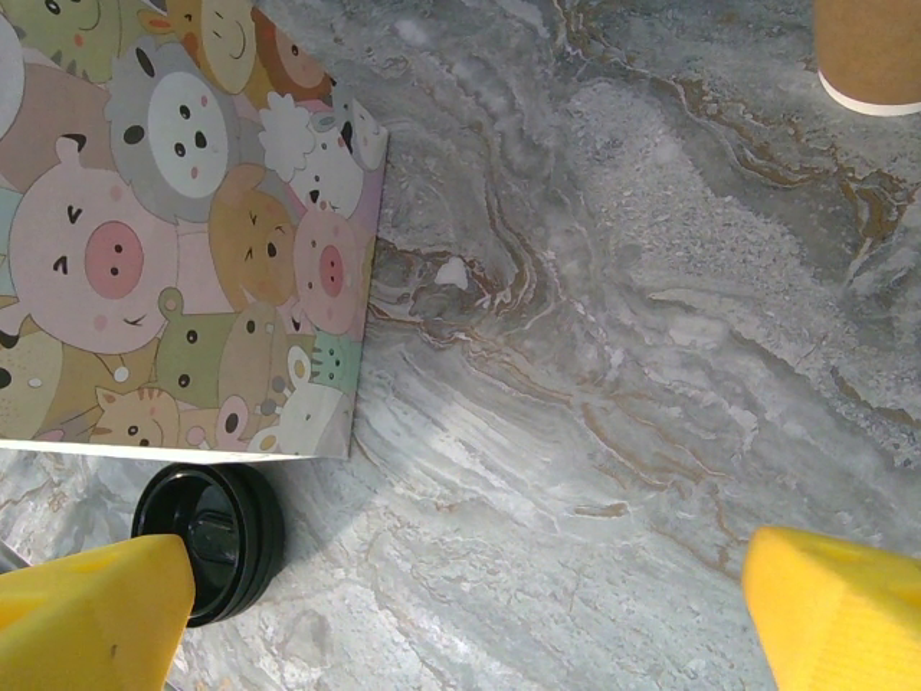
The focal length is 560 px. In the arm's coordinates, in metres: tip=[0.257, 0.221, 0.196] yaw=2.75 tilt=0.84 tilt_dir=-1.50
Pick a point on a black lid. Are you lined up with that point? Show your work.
Black lid: pixel (222, 510)
Going straight down, the gripper lands at: (650, 526)
Gap right in the image ≈ -0.235 m
Gap up in the image ≈ 0.010 m
Image right, in the arm's axes = (cos(yaw), sin(yaw)) = (cos(2.75), sin(2.75)) = (-0.924, 0.382)
Image up, in the arm's axes = (-sin(yaw), cos(yaw)) = (-0.382, -0.924)
Move = gap right · image right + gap up · image up = -0.235 · (-0.924, 0.382) + 0.010 · (-0.382, -0.924) = (0.213, -0.099) m
Target = tip + move = (0.257, 0.221) + (0.213, -0.099) = (0.470, 0.122) m
Length of the move = √(0.213² + (-0.099)²) = 0.235 m
Lined up (within 0.02 m)? 0.235 ≥ 0.02, so no
